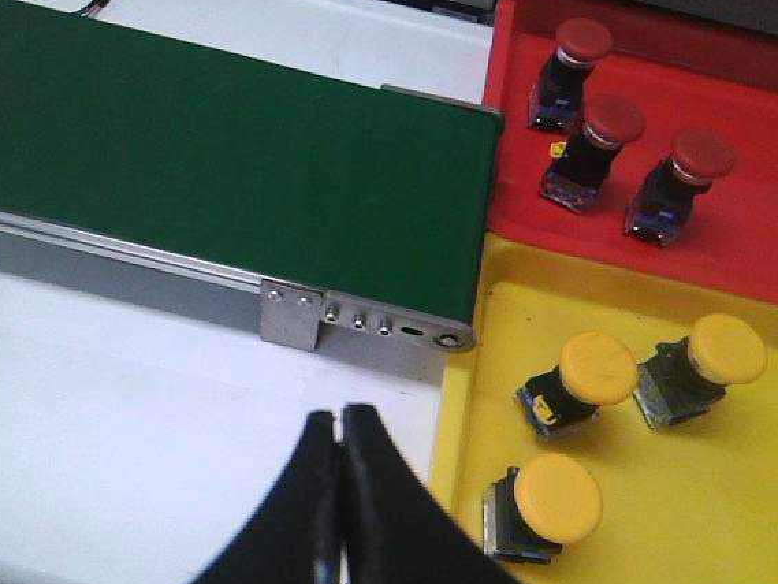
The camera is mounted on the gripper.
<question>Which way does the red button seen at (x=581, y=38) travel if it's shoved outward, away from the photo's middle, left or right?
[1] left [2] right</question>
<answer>[2]</answer>
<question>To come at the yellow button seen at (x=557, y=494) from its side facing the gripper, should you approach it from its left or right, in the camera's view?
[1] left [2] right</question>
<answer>[1]</answer>
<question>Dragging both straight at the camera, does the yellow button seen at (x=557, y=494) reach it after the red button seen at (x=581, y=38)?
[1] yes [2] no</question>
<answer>[2]</answer>
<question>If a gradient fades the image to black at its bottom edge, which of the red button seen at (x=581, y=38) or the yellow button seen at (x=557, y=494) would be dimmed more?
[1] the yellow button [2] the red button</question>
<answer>[1]</answer>
